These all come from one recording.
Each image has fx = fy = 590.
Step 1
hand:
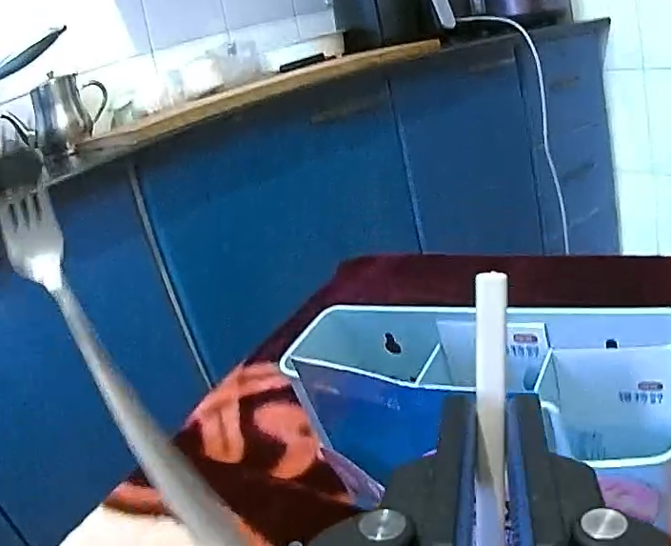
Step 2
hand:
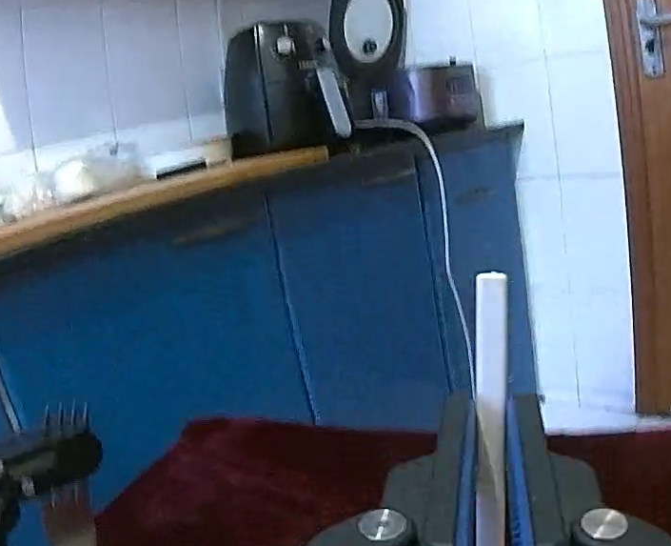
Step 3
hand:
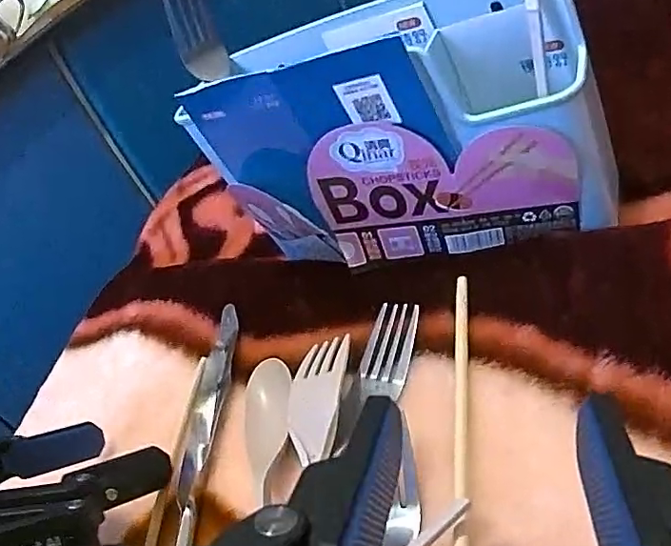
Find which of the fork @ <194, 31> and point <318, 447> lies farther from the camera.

It would be the fork @ <194, 31>.

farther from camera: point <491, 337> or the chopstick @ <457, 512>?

The farther one is point <491, 337>.

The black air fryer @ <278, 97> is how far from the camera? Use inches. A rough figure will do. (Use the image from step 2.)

The black air fryer @ <278, 97> sits about 44 in away.

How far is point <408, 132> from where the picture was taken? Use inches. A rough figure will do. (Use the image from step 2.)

It's 45 in away.

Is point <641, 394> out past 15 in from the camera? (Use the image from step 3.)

No.

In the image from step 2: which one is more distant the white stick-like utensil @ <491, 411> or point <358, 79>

Point <358, 79> is further away.

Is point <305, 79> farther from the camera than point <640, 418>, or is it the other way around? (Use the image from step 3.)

point <305, 79>

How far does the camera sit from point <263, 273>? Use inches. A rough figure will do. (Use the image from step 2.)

Close to 35 in.

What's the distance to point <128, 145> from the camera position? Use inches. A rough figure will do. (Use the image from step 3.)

About 30 in.

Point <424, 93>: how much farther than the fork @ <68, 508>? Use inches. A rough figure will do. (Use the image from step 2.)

Estimated 42 in.

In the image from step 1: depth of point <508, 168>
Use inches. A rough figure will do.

Looks like 47 in.

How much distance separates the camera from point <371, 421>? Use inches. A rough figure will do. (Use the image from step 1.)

Roughly 10 in.

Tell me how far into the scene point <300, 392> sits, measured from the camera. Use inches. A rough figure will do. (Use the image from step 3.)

9 in from the camera.

